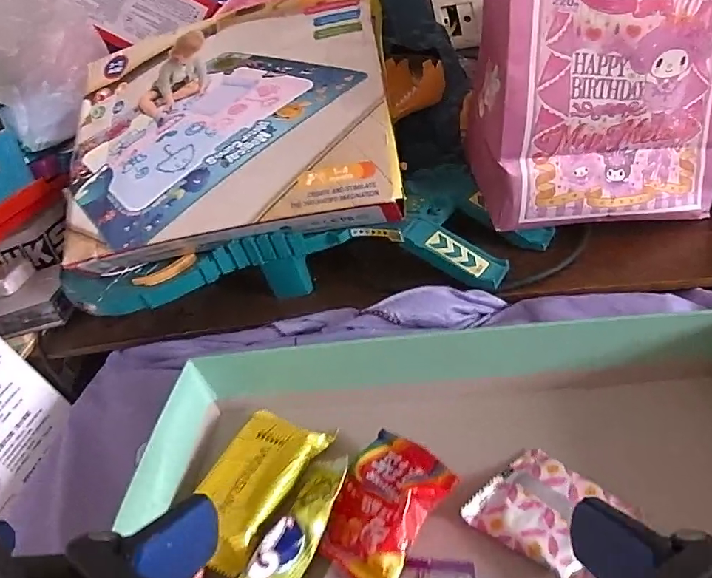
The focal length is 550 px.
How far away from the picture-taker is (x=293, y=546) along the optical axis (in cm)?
27.1

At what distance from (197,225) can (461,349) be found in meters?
0.24

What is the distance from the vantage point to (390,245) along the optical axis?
492mm

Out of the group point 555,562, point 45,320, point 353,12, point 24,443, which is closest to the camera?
point 555,562

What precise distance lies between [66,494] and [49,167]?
39.4 cm

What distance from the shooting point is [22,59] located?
49.8 cm

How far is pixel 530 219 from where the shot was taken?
42.1 centimetres

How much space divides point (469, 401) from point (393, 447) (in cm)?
6.5

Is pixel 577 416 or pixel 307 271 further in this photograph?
pixel 307 271

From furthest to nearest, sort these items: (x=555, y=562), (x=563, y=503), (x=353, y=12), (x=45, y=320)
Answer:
(x=45, y=320) > (x=353, y=12) > (x=563, y=503) > (x=555, y=562)

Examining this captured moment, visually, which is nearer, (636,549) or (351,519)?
(636,549)

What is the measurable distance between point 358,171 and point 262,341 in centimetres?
15.8

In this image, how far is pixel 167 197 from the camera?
1.467 ft

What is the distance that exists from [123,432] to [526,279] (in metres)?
0.35

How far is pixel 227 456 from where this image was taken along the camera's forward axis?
0.34m

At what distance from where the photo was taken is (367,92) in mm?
427

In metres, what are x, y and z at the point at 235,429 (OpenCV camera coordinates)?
(-0.087, 0.098, 0.377)

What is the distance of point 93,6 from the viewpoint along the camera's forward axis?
0.61 metres

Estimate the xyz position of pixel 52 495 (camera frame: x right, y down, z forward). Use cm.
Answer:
(-25.3, 15.9, 37.7)

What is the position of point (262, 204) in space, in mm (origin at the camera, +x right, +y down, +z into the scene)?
(-74, -68, 428)

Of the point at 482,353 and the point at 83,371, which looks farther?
the point at 83,371

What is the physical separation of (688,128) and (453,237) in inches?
8.78

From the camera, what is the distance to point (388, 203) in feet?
1.35
